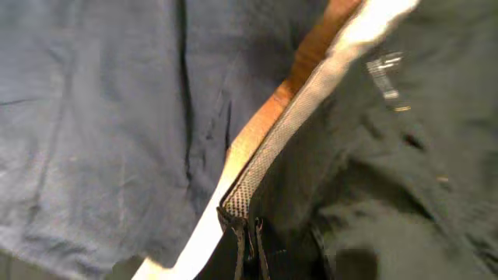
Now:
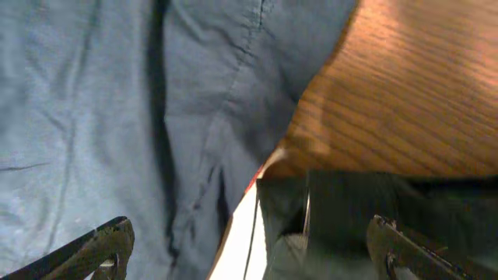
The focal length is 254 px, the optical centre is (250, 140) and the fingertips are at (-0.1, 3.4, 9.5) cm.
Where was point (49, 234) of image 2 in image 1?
[39, 175]
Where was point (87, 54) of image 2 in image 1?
out of view
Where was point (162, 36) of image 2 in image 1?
out of view
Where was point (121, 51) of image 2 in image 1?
out of view
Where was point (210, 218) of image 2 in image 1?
[219, 148]
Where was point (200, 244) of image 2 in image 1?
[209, 170]
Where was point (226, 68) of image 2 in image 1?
[244, 14]
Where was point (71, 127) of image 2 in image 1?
[71, 60]
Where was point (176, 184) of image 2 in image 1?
[192, 118]
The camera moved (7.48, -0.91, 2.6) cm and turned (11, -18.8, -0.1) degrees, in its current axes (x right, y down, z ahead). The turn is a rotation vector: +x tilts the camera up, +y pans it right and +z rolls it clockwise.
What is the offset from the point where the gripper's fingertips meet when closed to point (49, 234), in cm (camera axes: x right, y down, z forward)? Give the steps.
In image 1: (39, 175)
Lens distortion: small
Corrected for the turn = (39, 175) rotated by (-11, 18.8, 0.1) degrees = (148, 215)
Shift in x = 148 - 49 = 99 px
Pixels from centre = 148 - 250 = -102 px
Depth = (focal length * move right - pixels from centre * move ahead) / shift = (254 * 7.48 - (-102) * 2.6) / 99 = (1899.92 - (-265.2)) / 99 = 2165.12 / 99 = 21.9 cm
Right of the camera: about -17.7 cm
Down from the camera: about 8.2 cm
Offset = (right, down, depth) - fingertips = (-17.7, 8.2, 21.9) - (-0.1, 3.4, 9.5) = (-17.6, 4.8, 12.4) cm
Would the fingertips close on that exact spot? no
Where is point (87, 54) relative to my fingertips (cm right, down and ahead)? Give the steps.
In image 1: out of view, so can't triangulate
Estimated depth: about 17.3 cm
Right of the camera: about -11.3 cm
Down from the camera: about -6.0 cm
Offset = (right, down, depth) - fingertips = (-11.3, -6.0, 17.3) - (-0.1, 3.4, 9.5) = (-11.2, -9.4, 7.8) cm
Would the fingertips close on that exact spot? no
